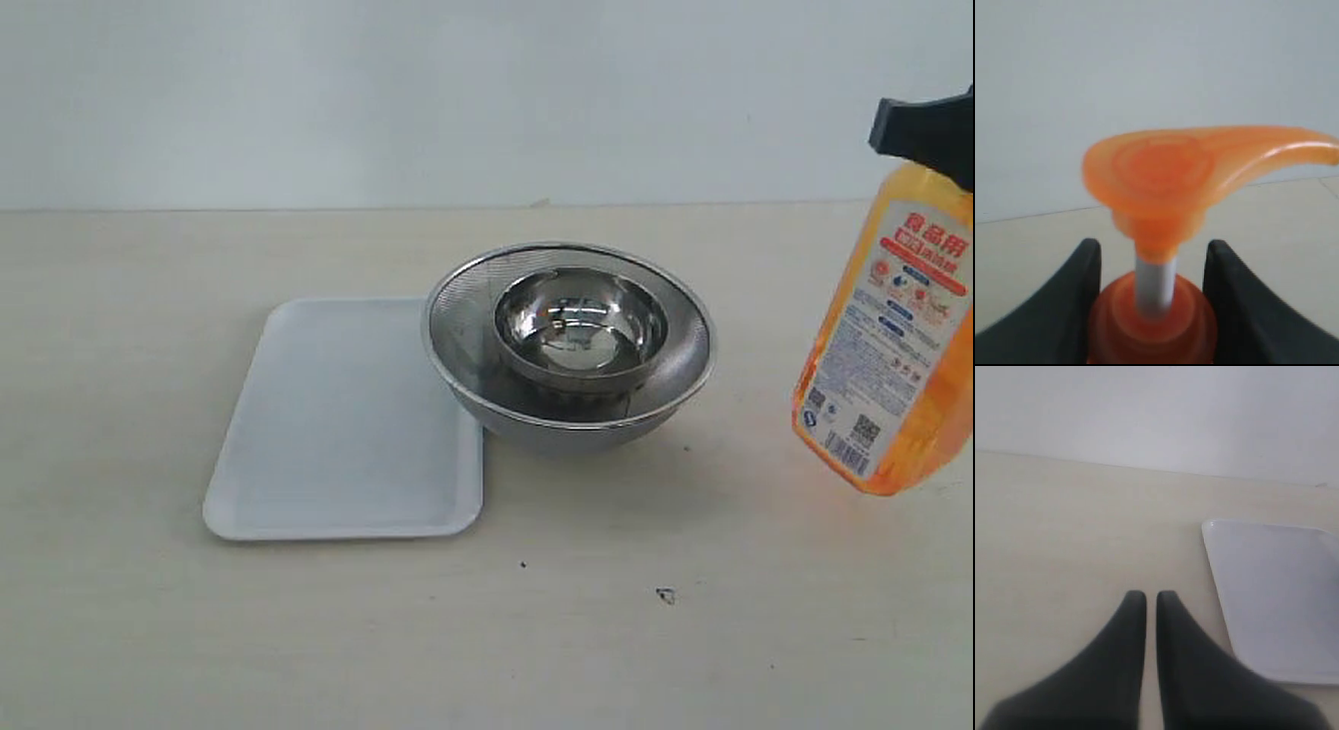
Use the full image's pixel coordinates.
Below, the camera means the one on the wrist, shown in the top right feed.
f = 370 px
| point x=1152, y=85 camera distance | 479 millimeters. |
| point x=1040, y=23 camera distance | 415 millimeters. |
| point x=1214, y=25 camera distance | 456 millimeters. |
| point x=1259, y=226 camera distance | 559 millimeters. |
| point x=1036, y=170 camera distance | 512 millimeters. |
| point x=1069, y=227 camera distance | 560 millimeters. |
